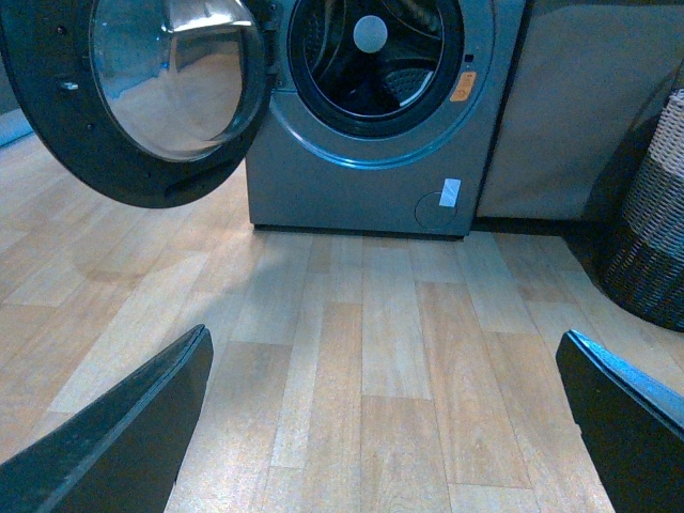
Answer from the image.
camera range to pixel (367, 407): 73.3 centimeters
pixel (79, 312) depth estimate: 89.6 centimeters
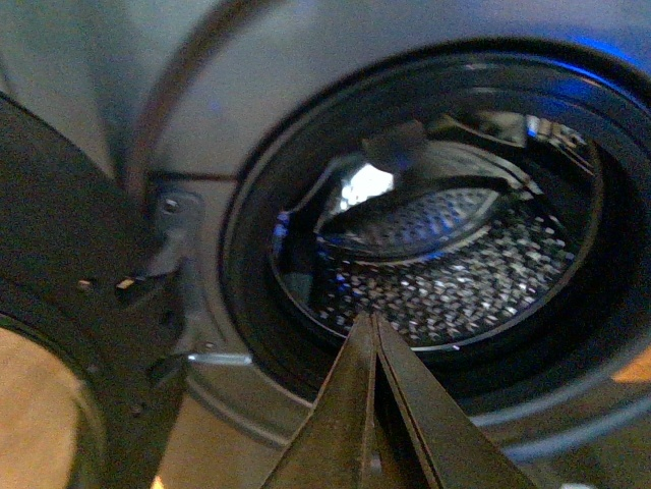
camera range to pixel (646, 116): 24.9 centimeters
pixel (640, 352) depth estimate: 36.2 centimeters
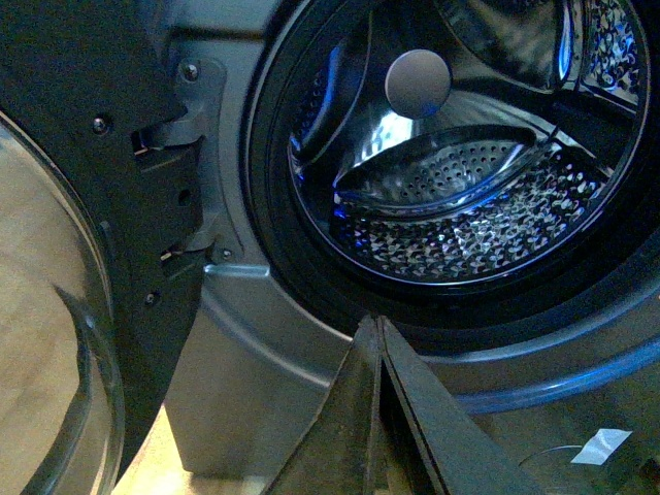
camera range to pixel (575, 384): 42.3 centimeters
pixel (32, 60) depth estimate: 17.4 centimeters
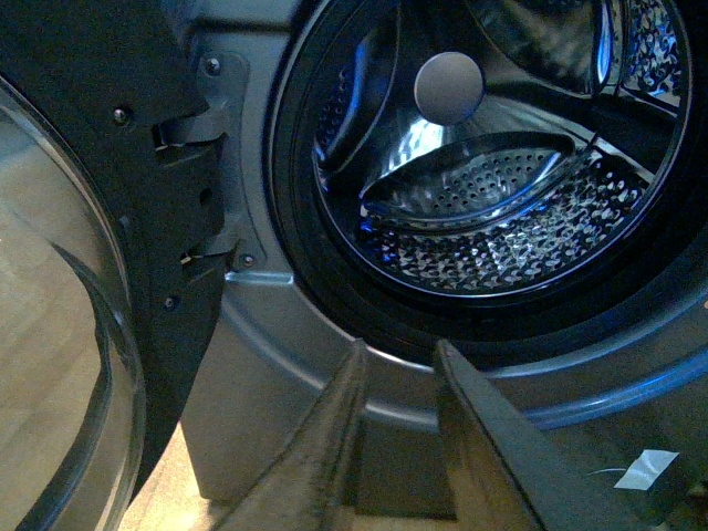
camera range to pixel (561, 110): 70.9 centimeters
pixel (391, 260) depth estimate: 76.2 centimeters
